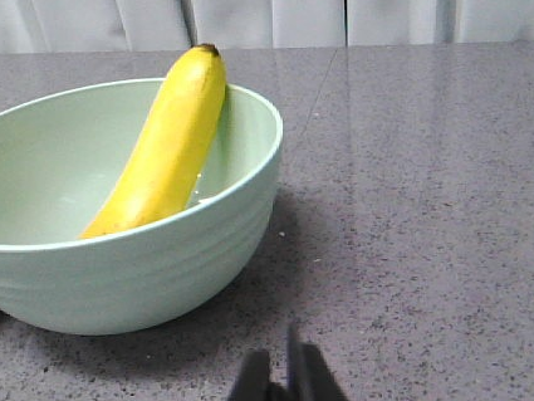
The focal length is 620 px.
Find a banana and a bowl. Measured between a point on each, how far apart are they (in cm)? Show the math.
Banana: pixel (157, 179), depth ≈ 37.0 cm
Bowl: pixel (4, 197), depth ≈ 38.8 cm
Difference in the image plane ≈ 9.9 cm
Depth difference = 38.8 − 37.0 = 1.8 cm
Distance = √(difference in the image plane² + depth difference²) = √(9.9² + 1.8²) = 10.1 cm
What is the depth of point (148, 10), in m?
0.77
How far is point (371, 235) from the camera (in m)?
0.41
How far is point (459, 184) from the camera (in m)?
0.46
